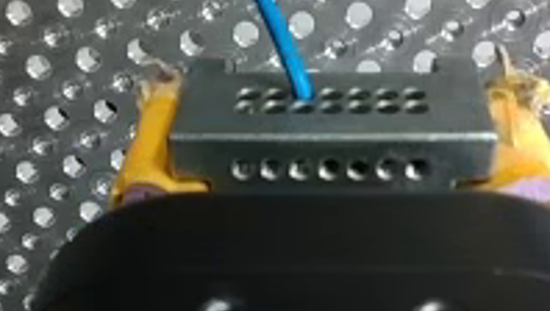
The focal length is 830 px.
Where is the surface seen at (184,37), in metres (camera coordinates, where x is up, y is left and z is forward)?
(0.042, 0.032, 0.302)

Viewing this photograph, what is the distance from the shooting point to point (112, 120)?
1.050 ft

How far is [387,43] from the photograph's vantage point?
0.953ft

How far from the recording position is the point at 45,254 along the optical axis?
35.2cm

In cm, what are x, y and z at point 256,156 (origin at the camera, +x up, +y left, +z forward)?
(0.0, 0.3, 12.4)

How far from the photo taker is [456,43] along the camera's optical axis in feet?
0.937

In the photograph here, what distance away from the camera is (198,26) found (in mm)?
299

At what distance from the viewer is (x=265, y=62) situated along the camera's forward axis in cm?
30.0

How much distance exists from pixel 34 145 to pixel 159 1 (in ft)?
0.263

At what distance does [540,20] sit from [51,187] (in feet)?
0.642

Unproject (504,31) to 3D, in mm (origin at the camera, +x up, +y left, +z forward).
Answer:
(41, -77, 281)

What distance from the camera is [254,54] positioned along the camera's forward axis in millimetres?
300

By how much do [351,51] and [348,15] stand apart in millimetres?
13

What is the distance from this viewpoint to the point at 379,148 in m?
0.122

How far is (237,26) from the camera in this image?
297mm
